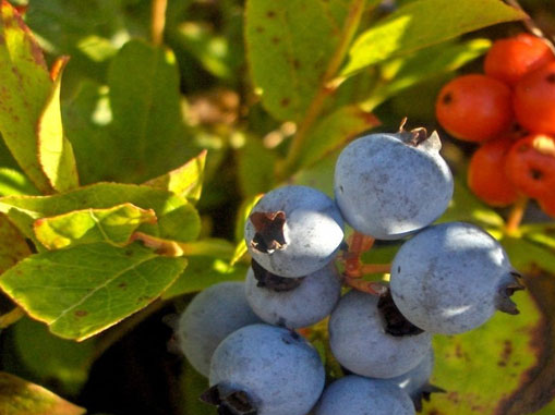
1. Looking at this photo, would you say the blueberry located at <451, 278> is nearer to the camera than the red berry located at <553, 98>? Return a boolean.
true
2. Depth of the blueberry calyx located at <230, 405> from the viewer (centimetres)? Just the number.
8.6
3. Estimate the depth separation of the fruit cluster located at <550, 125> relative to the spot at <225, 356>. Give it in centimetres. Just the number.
2.4
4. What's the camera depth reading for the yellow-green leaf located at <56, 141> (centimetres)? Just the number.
9.4
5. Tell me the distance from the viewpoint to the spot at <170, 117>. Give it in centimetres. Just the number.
12.0
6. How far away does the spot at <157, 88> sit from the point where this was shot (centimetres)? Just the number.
11.9
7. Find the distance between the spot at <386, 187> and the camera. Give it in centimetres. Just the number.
8.2
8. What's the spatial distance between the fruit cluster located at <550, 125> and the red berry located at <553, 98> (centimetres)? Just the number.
0.3
